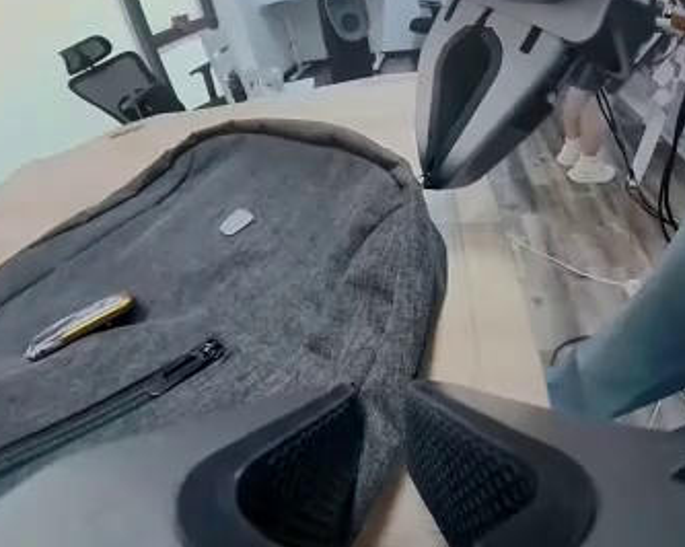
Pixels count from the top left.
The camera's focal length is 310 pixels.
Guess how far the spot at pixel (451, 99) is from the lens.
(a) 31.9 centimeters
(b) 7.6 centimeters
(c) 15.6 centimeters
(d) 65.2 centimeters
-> c
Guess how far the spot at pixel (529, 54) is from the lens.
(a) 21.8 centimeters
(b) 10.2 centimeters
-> b
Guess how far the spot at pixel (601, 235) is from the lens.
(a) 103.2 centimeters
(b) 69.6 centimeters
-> a
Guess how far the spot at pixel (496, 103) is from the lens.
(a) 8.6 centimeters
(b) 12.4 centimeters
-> b
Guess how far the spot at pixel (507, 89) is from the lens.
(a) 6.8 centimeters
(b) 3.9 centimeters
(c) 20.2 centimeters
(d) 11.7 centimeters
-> d
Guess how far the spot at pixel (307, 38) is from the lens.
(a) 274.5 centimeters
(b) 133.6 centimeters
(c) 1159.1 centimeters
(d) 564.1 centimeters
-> a
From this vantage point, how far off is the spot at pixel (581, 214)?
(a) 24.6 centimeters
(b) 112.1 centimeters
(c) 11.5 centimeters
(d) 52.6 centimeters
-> b
